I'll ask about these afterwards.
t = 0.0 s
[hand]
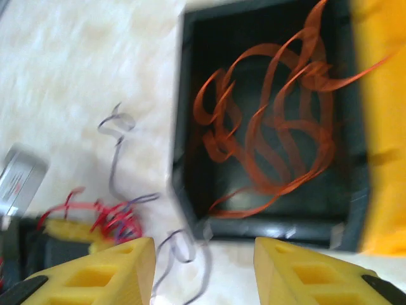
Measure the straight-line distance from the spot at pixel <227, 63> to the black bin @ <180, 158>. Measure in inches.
roughly 5.0 inches
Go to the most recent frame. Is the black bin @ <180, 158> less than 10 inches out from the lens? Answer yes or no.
yes
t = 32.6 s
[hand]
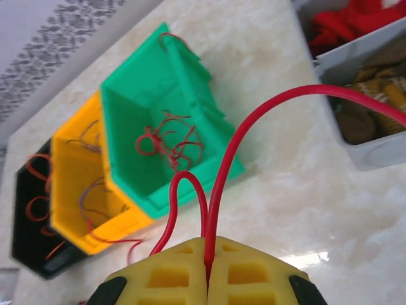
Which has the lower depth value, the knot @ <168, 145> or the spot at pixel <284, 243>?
the spot at pixel <284, 243>
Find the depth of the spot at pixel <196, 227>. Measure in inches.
roughly 11.0 inches
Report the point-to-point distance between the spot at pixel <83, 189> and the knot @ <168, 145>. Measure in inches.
roughly 5.7 inches
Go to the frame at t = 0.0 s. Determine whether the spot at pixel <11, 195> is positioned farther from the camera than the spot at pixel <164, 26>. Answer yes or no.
no
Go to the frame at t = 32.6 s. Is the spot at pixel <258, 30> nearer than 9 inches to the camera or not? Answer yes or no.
no
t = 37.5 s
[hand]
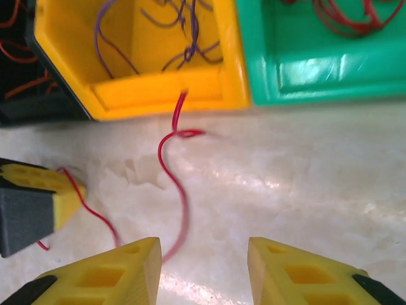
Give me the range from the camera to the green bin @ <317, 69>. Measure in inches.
roughly 4.9 inches
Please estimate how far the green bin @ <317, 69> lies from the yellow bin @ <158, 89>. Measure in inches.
roughly 3.6 inches
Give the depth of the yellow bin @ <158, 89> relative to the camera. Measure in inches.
roughly 6.2 inches
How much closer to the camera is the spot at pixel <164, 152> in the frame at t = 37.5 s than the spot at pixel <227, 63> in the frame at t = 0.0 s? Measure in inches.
1.8 inches
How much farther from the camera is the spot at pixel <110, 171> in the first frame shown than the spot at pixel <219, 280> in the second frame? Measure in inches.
8.5 inches
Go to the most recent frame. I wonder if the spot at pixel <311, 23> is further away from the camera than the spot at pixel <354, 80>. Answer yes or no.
yes
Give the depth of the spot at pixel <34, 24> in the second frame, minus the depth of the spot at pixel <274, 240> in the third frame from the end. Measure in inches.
14.4 inches
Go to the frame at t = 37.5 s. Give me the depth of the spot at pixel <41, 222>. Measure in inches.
roughly 7.4 inches
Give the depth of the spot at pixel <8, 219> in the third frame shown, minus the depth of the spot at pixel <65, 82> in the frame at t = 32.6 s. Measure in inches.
-16.3 inches
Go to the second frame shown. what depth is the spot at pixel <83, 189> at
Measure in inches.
roughly 14.1 inches
